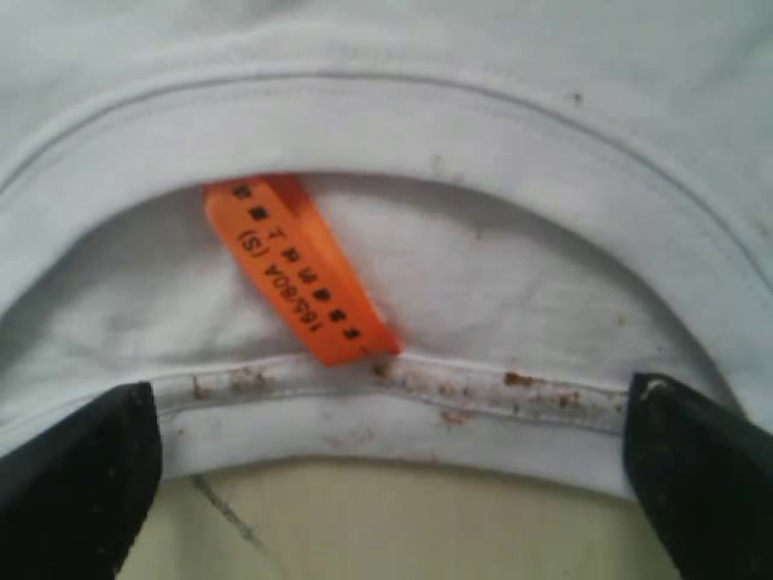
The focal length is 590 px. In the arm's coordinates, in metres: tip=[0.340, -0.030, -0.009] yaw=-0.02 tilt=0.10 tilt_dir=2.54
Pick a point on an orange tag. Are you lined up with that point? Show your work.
Orange tag: at (267, 220)
Going straight down, the gripper lands at: (394, 403)
Error right in the picture ≈ -0.024 m
Error up in the picture ≈ 0.041 m
Picture right, in the arm's axes = (cos(yaw), sin(yaw)) = (cos(-0.02), sin(-0.02)) = (1.000, -0.020)
Picture up, in the arm's axes = (-sin(yaw), cos(yaw)) = (0.020, 1.000)
Move = error right × picture right + error up × picture up = -0.024 × (1.000, -0.020) + 0.041 × (0.020, 1.000) = (-0.023, 0.041) m
Goal = tip + move = (0.340, -0.030) + (-0.023, 0.041) = (0.317, 0.011) m
Distance to move = √((-0.023)² + 0.041²) = 0.047 m
Lined up (within 0.02 m)? 0.047 ≥ 0.02, so no
